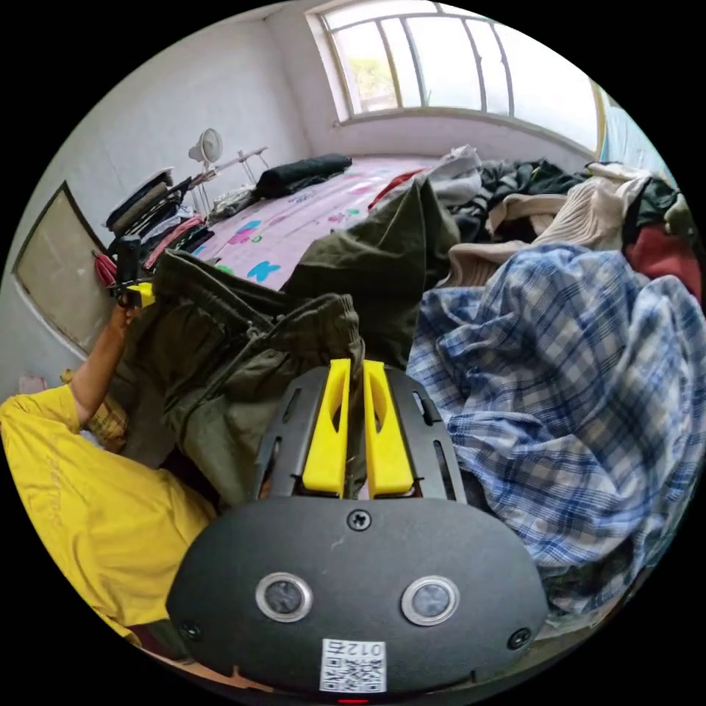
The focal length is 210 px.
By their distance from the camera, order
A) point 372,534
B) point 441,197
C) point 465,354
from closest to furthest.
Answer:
1. point 372,534
2. point 465,354
3. point 441,197

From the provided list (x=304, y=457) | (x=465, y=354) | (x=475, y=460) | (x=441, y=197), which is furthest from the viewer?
(x=441, y=197)

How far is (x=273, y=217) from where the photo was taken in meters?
0.759

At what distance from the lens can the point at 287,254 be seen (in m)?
0.526

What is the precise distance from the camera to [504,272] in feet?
0.680

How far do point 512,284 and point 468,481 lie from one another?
20.5 cm

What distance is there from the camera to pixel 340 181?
94.3cm

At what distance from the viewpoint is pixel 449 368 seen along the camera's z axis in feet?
0.882

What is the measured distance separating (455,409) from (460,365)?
57 mm

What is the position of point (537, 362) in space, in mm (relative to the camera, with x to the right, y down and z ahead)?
(195, 4, 167)

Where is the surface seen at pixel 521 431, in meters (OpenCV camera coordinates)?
(0.149, 0.064, 0.142)

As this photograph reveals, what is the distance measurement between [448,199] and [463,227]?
94mm

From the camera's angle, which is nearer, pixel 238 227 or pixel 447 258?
pixel 447 258

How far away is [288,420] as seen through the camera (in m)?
0.079

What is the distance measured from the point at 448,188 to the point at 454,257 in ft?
0.830

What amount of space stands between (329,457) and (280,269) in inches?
20.91

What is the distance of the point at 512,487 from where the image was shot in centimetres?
13.3

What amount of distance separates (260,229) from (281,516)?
0.951 meters

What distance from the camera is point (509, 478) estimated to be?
0.138 m

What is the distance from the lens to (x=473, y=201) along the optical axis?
1.259 ft

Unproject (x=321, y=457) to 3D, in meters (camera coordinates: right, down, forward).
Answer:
(-0.011, 0.033, 0.065)

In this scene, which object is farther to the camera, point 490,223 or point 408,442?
point 490,223
